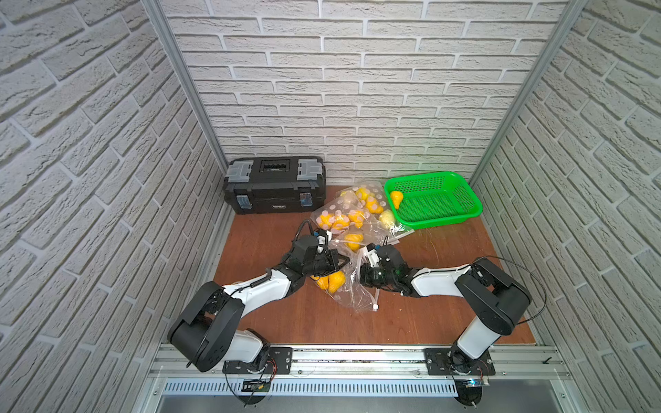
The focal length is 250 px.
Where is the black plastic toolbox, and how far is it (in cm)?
(275, 184), 98.4 cm
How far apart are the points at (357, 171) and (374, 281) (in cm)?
58.4
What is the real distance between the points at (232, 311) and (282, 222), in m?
0.656
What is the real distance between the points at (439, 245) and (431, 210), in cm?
17.9
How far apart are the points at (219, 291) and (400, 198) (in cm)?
83.4
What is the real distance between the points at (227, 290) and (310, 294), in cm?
45.9
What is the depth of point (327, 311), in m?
0.852
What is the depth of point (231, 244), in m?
1.021
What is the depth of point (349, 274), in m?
0.827
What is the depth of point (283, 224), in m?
1.083
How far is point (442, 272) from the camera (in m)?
0.601
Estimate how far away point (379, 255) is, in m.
0.744
